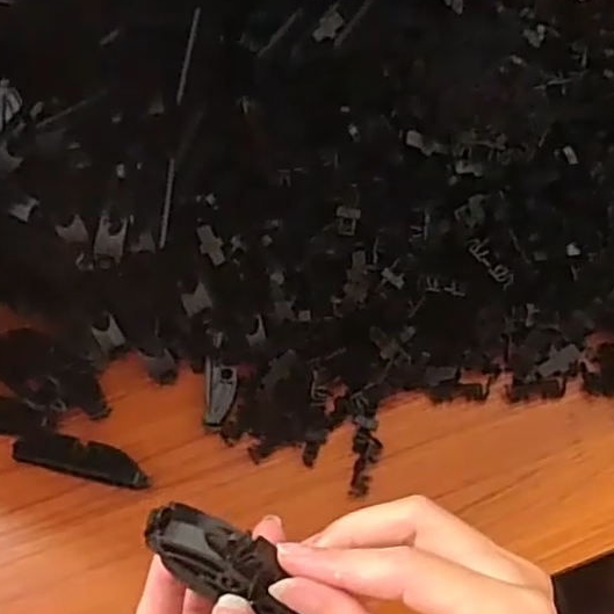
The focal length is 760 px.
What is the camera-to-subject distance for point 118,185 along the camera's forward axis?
46.1cm

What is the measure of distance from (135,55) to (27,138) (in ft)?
0.35

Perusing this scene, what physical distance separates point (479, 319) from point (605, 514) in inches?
5.12

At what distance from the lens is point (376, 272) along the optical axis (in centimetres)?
42.9

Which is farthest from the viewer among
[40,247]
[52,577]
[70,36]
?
[70,36]

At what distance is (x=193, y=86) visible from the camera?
508mm

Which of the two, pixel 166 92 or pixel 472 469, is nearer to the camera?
pixel 472 469

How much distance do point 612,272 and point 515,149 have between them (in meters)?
0.09

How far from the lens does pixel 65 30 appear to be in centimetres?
55.2

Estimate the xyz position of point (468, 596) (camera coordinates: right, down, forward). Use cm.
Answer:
(4.8, 8.6, 22.1)

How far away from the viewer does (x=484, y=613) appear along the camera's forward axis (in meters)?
0.22

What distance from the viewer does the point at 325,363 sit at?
1.440 feet

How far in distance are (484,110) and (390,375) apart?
0.17m

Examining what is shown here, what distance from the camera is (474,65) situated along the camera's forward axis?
47.7 centimetres

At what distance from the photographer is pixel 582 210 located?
0.43 m

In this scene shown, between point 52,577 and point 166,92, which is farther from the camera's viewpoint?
point 166,92

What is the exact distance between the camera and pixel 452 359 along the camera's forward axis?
17.60 inches

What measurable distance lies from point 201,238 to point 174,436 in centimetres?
12.1

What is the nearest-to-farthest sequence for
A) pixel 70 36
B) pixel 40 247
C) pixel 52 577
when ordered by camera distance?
pixel 52 577 < pixel 40 247 < pixel 70 36

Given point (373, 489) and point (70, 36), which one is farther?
point (70, 36)

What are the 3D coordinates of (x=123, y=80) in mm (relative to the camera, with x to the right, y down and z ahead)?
(-120, -148, 509)

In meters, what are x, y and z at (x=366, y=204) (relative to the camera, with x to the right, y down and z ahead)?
(0.034, -0.059, 0.436)

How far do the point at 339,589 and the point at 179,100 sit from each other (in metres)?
0.36
